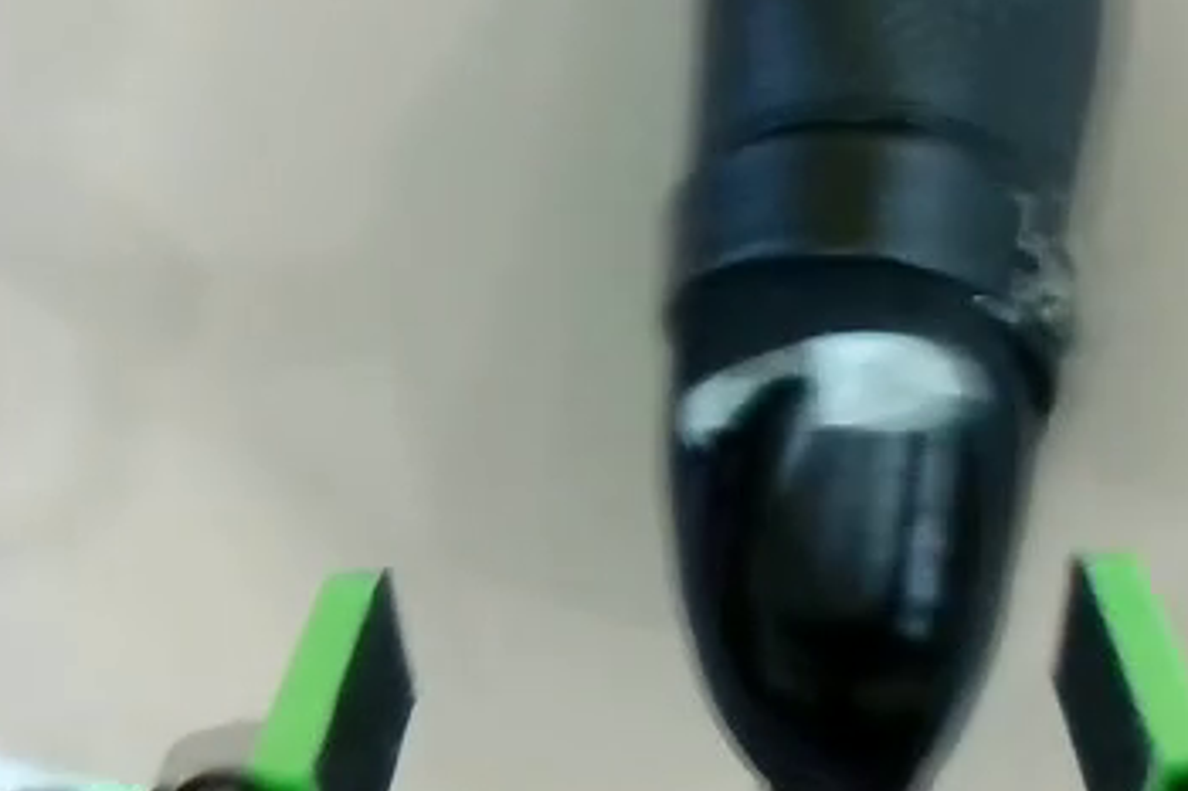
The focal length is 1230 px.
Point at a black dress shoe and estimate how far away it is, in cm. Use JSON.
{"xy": [870, 273], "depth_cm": 20.0}
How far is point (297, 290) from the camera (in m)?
0.323
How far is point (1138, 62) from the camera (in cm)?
26.7
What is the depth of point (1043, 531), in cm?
30.4
